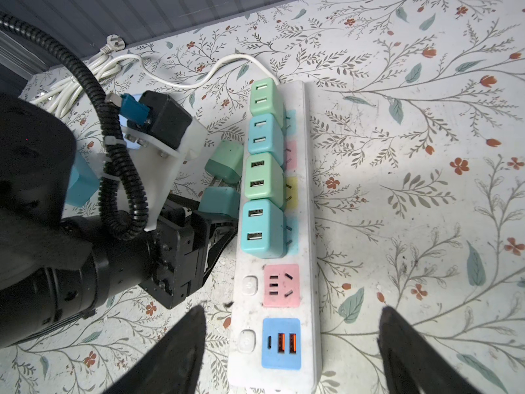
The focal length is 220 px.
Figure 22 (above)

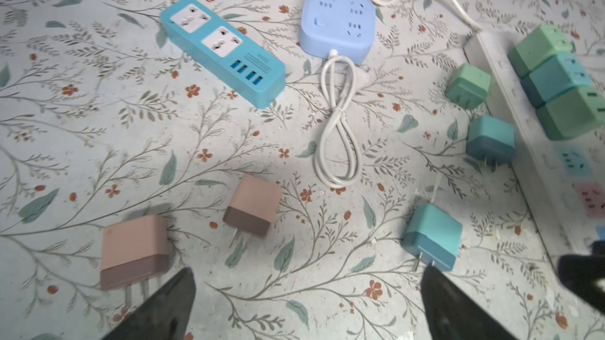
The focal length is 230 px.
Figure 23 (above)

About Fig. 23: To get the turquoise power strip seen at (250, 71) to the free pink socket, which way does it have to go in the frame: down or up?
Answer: Down.
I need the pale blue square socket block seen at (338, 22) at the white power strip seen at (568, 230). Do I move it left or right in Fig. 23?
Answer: Right.
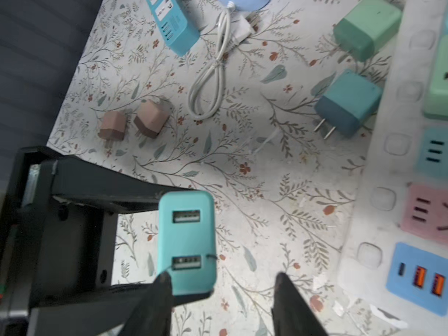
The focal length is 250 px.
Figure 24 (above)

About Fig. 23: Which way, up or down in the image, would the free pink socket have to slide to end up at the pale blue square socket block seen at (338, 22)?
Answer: Up.
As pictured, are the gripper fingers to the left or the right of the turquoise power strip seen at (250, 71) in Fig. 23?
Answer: Right.
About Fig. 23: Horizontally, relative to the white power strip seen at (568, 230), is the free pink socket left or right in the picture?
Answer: Left.
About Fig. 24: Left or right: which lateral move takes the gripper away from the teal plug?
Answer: Left.
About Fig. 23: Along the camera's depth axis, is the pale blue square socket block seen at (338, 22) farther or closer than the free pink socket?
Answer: Farther.
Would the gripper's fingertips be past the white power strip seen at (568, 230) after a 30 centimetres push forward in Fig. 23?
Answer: Yes.
